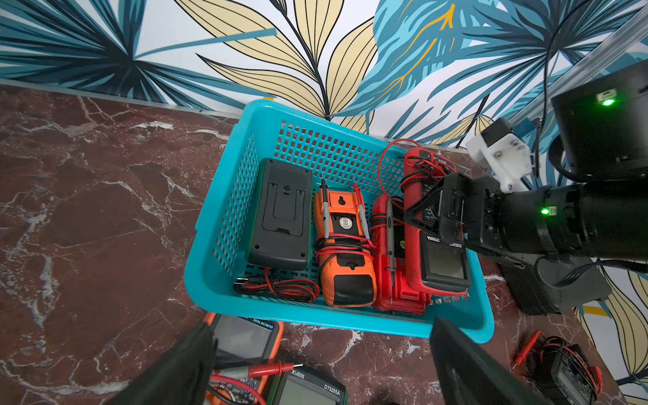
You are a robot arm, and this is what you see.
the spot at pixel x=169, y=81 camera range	38 cm
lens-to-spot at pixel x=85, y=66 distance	34 cm
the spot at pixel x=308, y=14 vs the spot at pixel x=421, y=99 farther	the spot at pixel x=421, y=99
